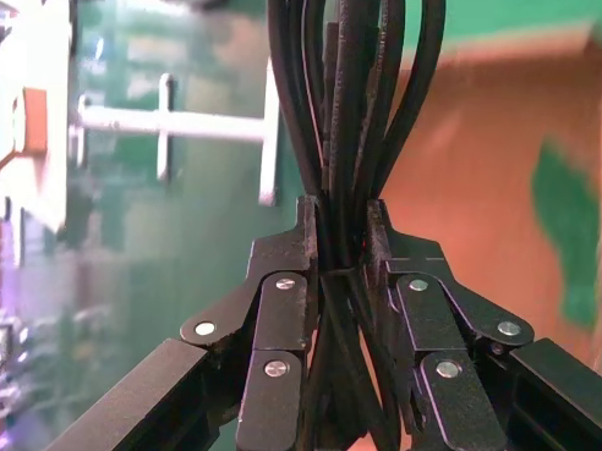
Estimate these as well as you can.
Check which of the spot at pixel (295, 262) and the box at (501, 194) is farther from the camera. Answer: The box at (501, 194)
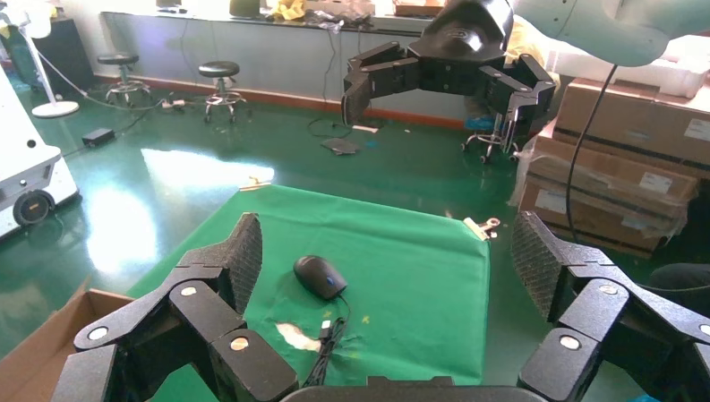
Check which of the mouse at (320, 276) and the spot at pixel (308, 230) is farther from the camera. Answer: The spot at pixel (308, 230)
